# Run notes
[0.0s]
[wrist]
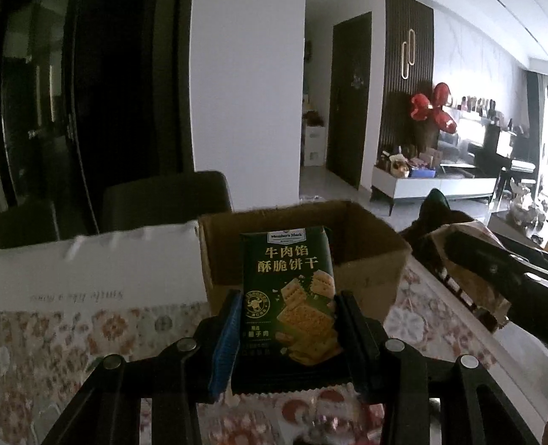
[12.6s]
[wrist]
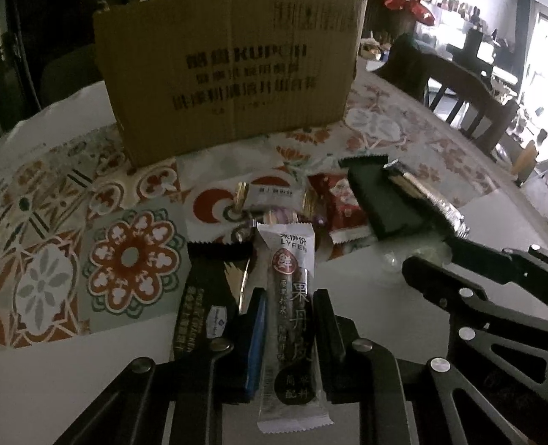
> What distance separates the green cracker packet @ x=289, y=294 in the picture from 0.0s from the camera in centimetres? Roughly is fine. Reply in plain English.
It's about 11 centimeters away.
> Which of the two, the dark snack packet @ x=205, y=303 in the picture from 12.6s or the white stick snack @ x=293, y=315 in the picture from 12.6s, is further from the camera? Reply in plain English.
The dark snack packet is the farther one.
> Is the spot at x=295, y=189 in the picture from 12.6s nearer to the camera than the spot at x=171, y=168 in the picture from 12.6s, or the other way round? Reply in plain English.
The spot at x=295, y=189 in the picture from 12.6s is closer to the camera.
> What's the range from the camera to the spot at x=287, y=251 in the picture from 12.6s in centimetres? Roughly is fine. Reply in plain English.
About 12 centimeters.
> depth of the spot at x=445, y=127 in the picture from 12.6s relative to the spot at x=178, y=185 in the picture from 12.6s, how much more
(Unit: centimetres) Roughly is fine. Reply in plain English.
10 centimeters, approximately.
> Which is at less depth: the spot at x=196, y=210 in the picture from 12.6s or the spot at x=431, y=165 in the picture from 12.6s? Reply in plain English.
The spot at x=196, y=210 in the picture from 12.6s, I think.
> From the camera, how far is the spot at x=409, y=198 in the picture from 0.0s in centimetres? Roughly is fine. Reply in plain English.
I'd say 224 centimeters.
